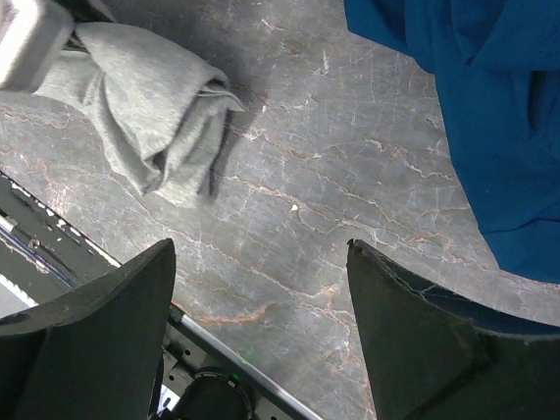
I need to line up with the grey cloth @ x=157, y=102. How far sideways? Tell me briefly.
Best guess: 2.6 inches left.

I need to line up with the blue garment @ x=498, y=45. How far sideways? Tell me briefly.
Best guess: 3.9 inches right.

How far must the jaws travel forward to reach the level of the grey cloth? Tell me briefly.
Estimated 4.9 inches.

Would a 1 inch advance of the TCP along its approach vector fall short of the blue garment? True or false?
true

